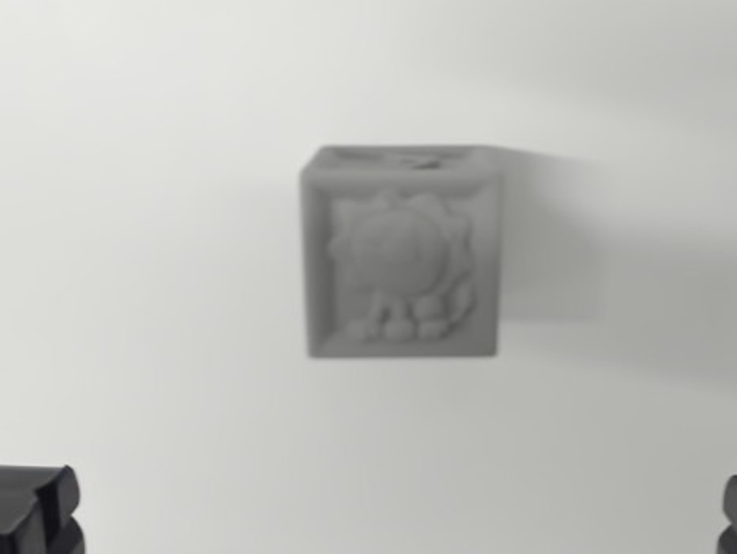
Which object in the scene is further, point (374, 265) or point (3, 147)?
point (3, 147)

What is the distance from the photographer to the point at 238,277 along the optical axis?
0.273m

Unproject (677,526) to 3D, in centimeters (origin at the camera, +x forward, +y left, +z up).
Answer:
(29.0, -11.3, -9.1)

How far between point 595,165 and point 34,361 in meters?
0.200

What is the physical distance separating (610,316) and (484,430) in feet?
0.195

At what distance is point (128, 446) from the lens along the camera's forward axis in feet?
0.959

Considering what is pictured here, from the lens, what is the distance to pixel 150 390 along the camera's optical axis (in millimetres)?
286

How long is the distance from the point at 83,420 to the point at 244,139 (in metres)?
0.115

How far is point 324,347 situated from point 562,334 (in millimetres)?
91

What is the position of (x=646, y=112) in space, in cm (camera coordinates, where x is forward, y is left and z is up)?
(25.1, -8.8, 5.2)

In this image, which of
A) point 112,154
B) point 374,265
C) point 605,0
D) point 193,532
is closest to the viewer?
point 374,265

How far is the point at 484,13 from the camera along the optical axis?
24.6cm

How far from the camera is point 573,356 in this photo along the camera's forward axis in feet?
0.900

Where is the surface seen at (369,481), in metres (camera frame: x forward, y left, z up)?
(0.291, 0.000, -0.074)

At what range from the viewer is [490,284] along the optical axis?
0.218 metres

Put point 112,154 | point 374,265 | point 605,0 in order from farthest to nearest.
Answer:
1. point 112,154
2. point 605,0
3. point 374,265

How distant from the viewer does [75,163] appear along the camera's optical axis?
26.6 centimetres

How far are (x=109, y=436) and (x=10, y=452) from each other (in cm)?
3.6

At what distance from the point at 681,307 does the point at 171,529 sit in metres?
0.198

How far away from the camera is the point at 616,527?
291 mm

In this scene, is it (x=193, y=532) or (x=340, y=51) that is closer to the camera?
(x=340, y=51)

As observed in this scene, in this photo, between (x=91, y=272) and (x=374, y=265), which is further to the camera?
(x=91, y=272)

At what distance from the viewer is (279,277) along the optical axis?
272 mm
